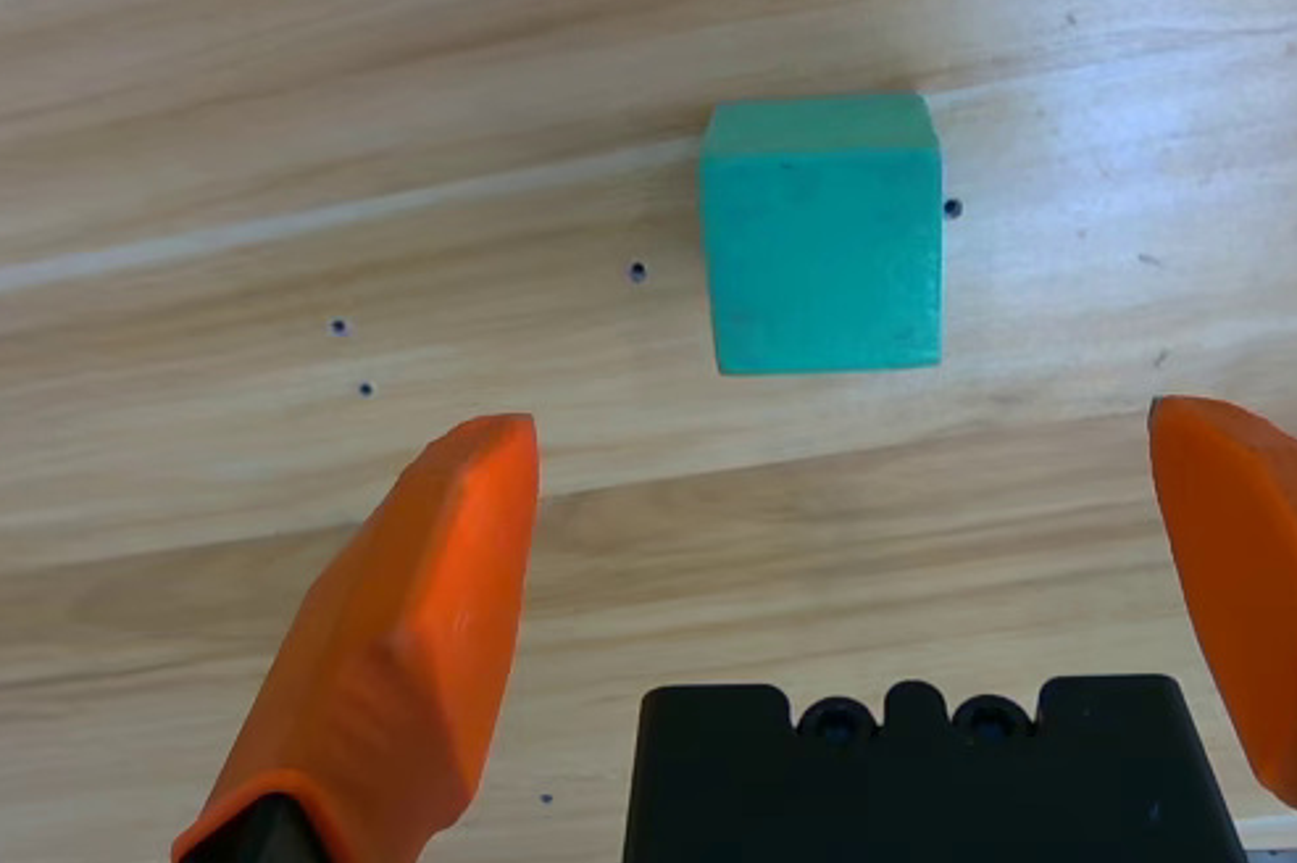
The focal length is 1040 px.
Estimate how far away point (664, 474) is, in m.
0.24
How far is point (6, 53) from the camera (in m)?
0.20
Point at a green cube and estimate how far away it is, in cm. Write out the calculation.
Pixel: (822, 188)
Opposite edges: (703, 234), (940, 234)
Span in the image = 940 − 703 = 237 px
True span ≈ 3.9 cm
Distance = focal length × true span / span in the image = 1040 × 3.9 / 237 = 17.1 cm
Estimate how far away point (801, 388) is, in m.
0.23
